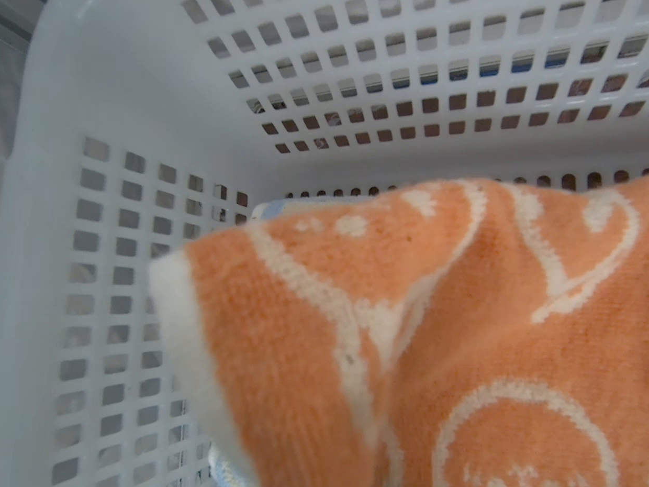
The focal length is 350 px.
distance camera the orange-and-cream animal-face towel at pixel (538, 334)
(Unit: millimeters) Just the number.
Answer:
98
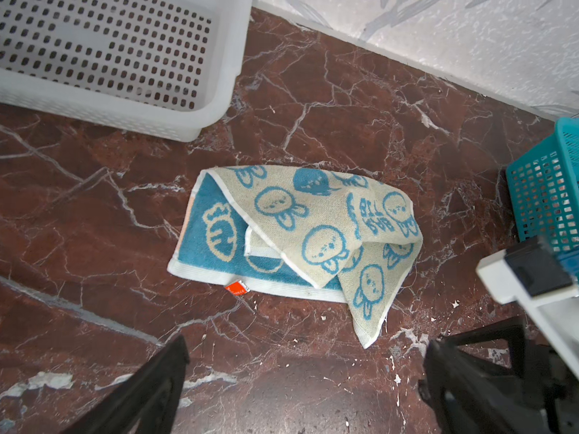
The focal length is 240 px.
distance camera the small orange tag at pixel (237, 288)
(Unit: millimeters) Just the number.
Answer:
275
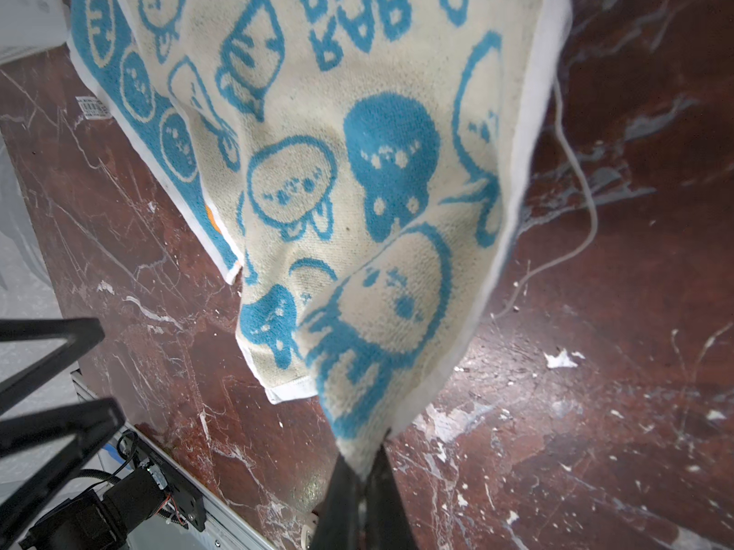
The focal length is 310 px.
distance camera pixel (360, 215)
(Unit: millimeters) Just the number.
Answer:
164
